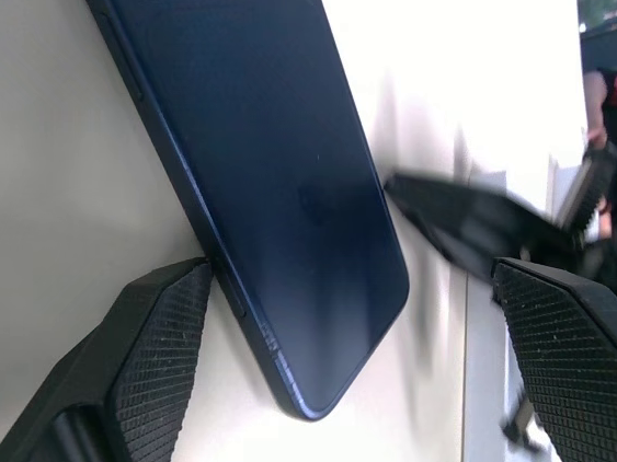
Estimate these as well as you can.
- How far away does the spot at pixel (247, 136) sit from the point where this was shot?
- 0.101 metres
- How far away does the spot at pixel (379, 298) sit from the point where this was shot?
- 0.143 metres
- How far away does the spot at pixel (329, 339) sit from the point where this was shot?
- 0.118 metres
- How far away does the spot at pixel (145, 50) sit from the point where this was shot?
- 0.084 metres
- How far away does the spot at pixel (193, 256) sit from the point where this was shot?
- 0.096 metres
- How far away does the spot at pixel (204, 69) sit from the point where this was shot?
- 0.093 metres
